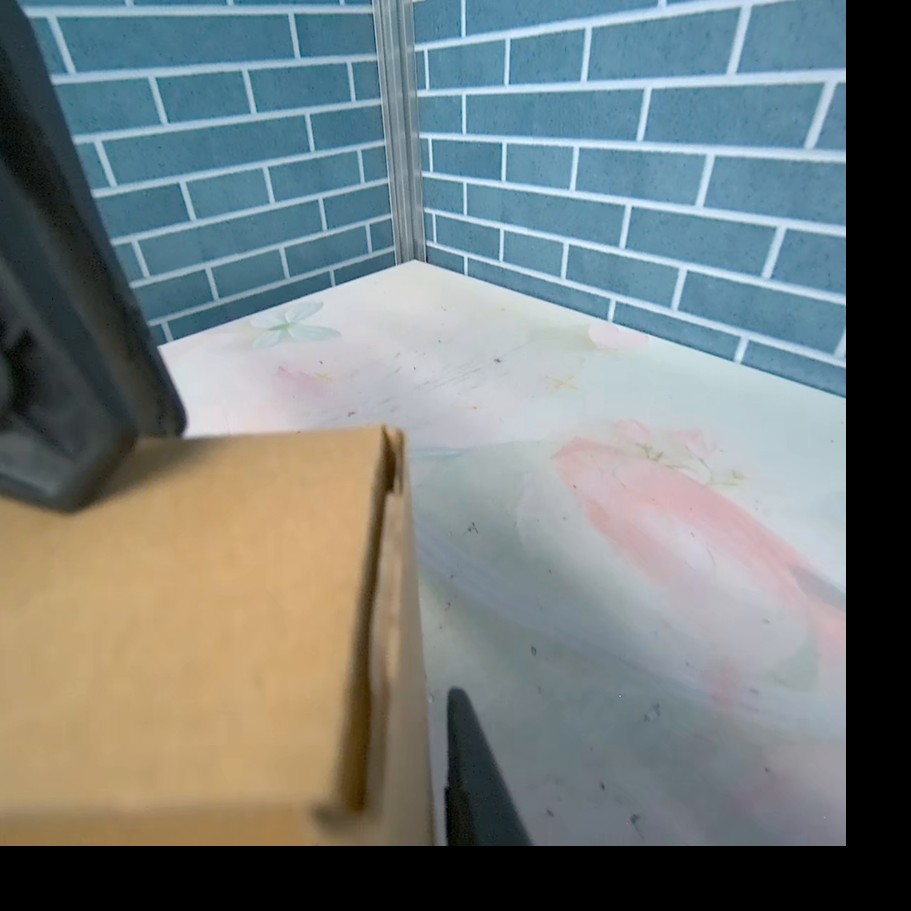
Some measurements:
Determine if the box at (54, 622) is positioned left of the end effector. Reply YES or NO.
YES
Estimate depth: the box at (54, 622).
5.4 cm
